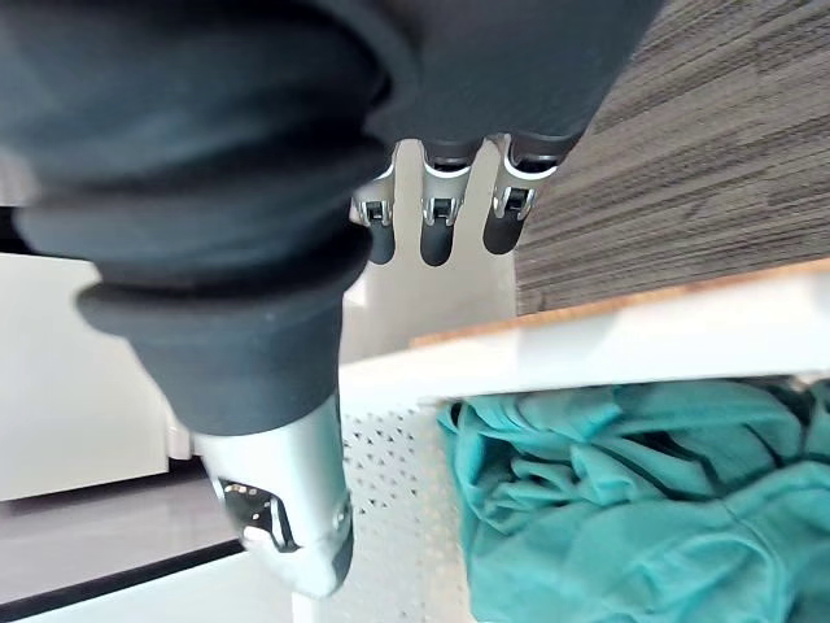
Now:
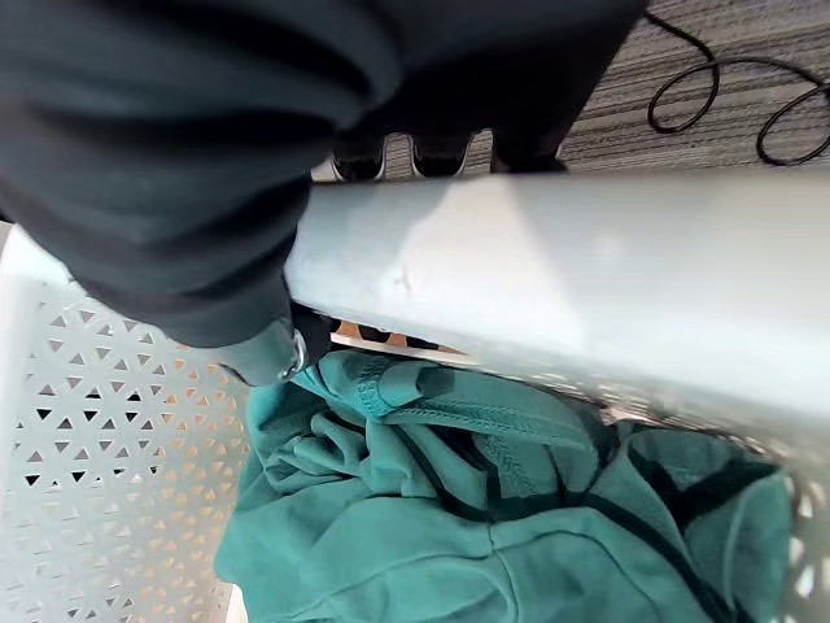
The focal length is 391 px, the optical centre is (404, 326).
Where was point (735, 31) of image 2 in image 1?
out of view
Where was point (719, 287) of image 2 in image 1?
out of view
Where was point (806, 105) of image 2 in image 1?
out of view
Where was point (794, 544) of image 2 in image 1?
out of view
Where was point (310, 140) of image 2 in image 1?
on the gripper
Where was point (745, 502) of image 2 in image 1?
out of view
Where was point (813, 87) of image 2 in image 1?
out of view
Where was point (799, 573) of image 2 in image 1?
out of view
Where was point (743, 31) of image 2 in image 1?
out of view
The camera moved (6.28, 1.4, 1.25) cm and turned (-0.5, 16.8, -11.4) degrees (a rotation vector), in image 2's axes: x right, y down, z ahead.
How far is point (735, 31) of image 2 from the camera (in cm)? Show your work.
Same point in image 1: out of view, so can't triangulate
Estimated depth ≈ 47.7 cm
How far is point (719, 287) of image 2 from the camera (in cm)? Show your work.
Same point in image 1: out of view, so can't triangulate
Estimated depth ≈ 4.6 cm
